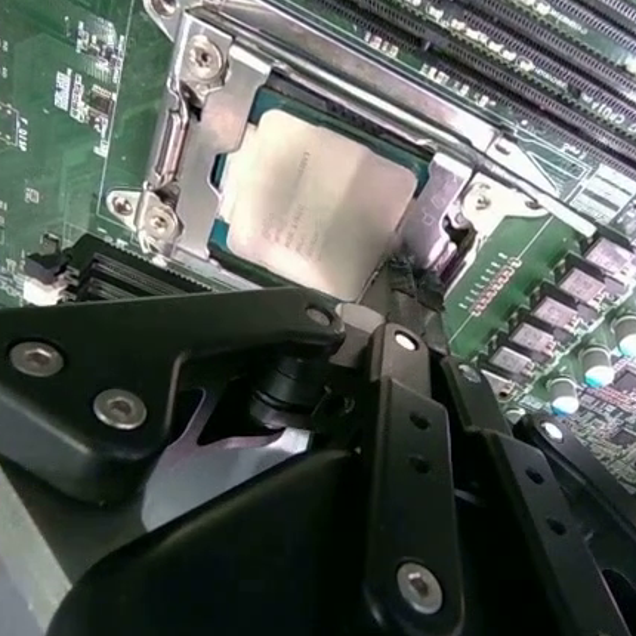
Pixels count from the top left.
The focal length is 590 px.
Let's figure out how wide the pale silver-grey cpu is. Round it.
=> 0.04 m
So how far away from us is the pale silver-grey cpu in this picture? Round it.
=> 0.14 m
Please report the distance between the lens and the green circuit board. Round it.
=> 0.15 m
